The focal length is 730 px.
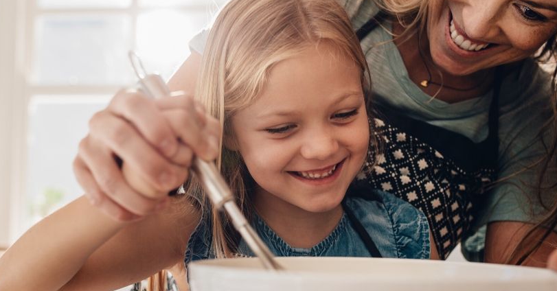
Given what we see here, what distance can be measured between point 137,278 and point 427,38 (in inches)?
23.0

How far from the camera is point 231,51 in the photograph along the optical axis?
38.0 inches

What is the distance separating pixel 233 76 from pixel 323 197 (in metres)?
0.19

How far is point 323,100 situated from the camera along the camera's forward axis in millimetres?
905

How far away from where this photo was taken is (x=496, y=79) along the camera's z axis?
118 centimetres

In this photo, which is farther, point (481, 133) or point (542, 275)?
point (481, 133)

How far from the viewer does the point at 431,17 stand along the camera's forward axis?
108cm

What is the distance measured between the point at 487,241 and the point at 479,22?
370 millimetres

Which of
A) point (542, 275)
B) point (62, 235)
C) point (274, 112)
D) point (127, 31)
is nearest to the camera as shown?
point (542, 275)

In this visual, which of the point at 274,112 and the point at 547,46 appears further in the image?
the point at 547,46

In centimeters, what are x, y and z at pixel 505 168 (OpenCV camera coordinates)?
(36, 4, 116)

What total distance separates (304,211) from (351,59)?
0.22m

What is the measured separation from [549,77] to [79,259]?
0.84 meters

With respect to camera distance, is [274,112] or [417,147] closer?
[274,112]

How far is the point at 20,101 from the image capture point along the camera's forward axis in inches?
114

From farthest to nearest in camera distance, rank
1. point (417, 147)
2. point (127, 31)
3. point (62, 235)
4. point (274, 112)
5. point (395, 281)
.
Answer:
point (127, 31)
point (417, 147)
point (274, 112)
point (62, 235)
point (395, 281)

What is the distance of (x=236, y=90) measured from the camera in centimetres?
94

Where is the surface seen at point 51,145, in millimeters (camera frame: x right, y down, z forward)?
(-925, -2, 2931)

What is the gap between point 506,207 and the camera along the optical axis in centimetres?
111

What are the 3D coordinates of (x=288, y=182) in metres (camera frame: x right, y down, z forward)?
(0.01, 0.05, 0.93)

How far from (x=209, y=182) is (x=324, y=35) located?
49cm

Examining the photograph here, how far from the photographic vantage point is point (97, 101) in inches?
114

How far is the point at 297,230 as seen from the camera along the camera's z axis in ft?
3.30
